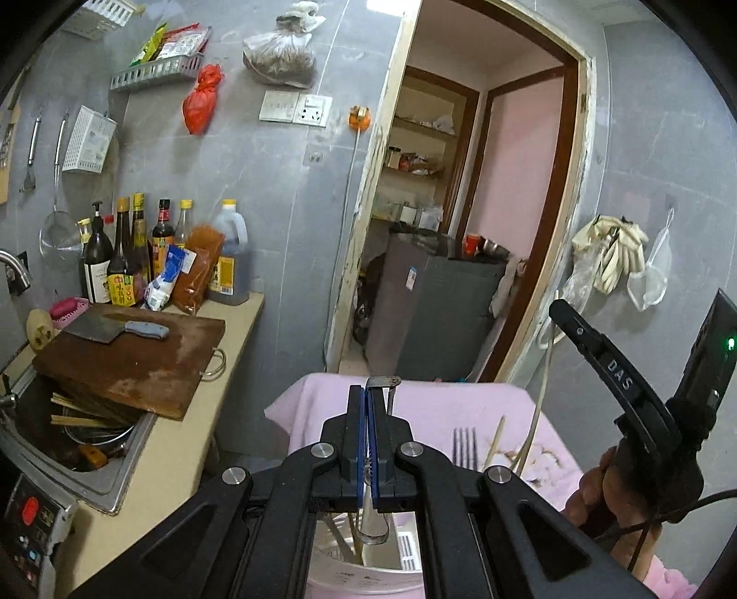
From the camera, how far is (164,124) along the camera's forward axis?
47.1 cm

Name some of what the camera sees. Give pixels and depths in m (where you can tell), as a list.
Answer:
- wooden cutting board (134, 360): 0.350 m
- sink (69, 438)
- pink-covered table (461, 406): 0.496 m
- white plastic utensil basket (369, 576)
- metal utensil (382, 381): 0.130 m
- cleaver (115, 330)

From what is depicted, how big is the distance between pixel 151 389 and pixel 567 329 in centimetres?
48.4

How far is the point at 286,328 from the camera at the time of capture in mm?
809

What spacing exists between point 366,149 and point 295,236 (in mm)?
291

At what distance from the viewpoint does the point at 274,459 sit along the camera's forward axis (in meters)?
1.069

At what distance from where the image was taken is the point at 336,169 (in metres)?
0.630

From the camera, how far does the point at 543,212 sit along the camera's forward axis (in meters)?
0.874

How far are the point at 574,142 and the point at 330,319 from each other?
1101mm

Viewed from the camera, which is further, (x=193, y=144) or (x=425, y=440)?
(x=193, y=144)

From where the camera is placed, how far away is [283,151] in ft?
1.913

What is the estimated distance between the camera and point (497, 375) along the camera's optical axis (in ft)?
3.605

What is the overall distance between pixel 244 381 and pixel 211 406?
532 millimetres

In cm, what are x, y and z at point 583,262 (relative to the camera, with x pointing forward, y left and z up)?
(72.0, -72.8, 19.6)

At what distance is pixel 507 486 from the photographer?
0.192 ft

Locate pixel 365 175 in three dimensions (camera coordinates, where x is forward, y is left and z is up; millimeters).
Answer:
(653, -2, 369)

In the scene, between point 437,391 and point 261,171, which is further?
point 261,171

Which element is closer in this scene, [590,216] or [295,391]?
[295,391]
